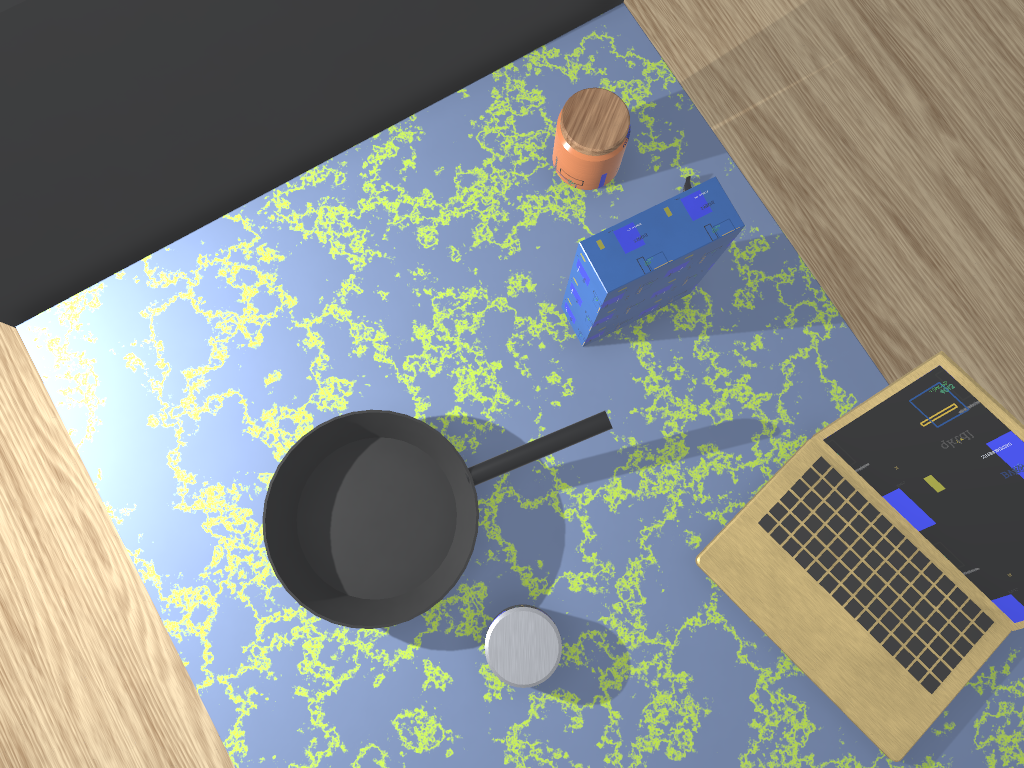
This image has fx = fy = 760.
In this image, the depth of the laptop @ (888, 551) is roughly 87.6 centimetres.
Between the jar @ (591, 138) and point (152, 58), the distance is 45.4 centimetres.
Taking the box @ (648, 260) as the reference, the jar @ (591, 138) is farther away by 14.9 centimetres.
The camera is separated from the pan @ (383, 514) by 88.5 centimetres.
